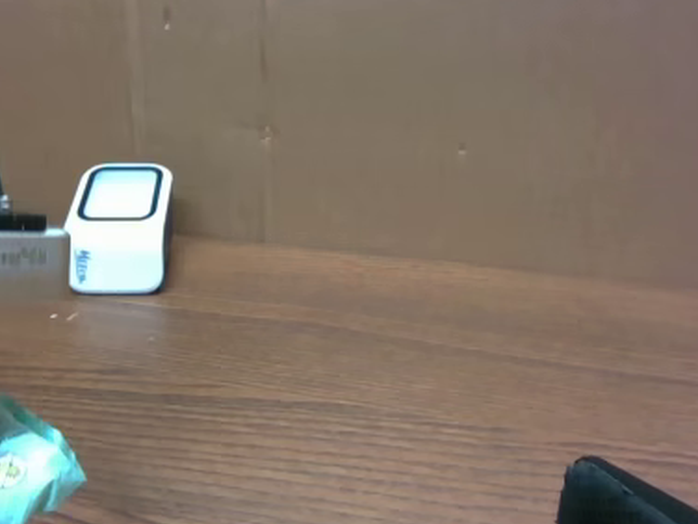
Estimate the distance from the camera to the spot at (43, 240). Reply in plain English. -> I'd say 19.2 centimeters.
Estimate how far from the lens the spot at (544, 445) is. Reply in plain English. -> The depth is 39.3 centimeters.
Identify the one closer to the camera: the spot at (405, 110) or the spot at (669, 419). Reply in plain English. -> That would be the spot at (669, 419).
How much distance separates the camera from the spot at (136, 246)? Reply in plain English. -> That's 50.8 centimeters.
Where along the depth axis is the spot at (440, 116), counting from the camera? Reply in plain English. -> About 57.4 centimeters.
Give me the depth of the spot at (91, 480). Reply in plain English. -> 32.8 centimeters, roughly.
In the actual world, the spot at (91, 480) is how far from the spot at (405, 110)? Reply in plain English. -> It's about 41.6 centimeters.
Report the point-to-point distance between the spot at (544, 445) and the spot at (440, 116). Reply in plain English. -> 31.1 centimeters
